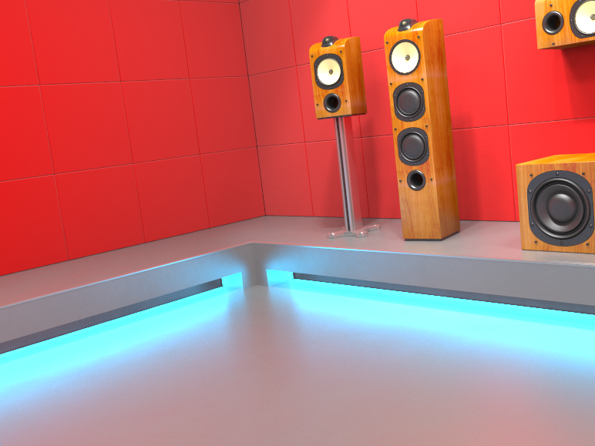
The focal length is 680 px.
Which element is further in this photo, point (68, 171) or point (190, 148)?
point (190, 148)

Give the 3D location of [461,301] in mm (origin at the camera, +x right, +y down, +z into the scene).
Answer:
(742, 356, 3076)

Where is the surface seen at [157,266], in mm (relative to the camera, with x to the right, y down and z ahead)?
(-701, 217, 3452)

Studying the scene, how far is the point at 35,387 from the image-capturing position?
2.62 metres

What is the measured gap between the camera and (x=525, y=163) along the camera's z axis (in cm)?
276

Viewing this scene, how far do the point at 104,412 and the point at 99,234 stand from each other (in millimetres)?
1965

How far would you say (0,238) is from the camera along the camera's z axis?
3.71 metres

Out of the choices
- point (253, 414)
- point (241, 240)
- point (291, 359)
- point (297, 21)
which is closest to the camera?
point (253, 414)

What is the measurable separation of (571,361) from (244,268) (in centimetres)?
201

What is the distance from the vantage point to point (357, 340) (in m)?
2.71

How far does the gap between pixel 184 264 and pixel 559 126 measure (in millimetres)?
1987

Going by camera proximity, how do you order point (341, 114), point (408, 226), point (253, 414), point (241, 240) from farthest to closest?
1. point (241, 240)
2. point (341, 114)
3. point (408, 226)
4. point (253, 414)

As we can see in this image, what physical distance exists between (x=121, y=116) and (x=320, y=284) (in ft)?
5.28

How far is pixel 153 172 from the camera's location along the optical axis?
14.2ft

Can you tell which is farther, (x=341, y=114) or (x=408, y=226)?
(x=341, y=114)

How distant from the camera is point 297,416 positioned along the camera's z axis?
6.80 ft

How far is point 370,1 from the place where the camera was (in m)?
3.94

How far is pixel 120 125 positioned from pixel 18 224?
85 cm

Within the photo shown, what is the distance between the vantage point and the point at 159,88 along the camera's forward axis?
4352mm

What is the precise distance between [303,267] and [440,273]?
87cm

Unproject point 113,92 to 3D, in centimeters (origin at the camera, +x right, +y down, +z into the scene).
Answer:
(-110, -79, 414)

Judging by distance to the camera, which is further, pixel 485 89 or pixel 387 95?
pixel 387 95

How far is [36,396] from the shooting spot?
8.30 feet
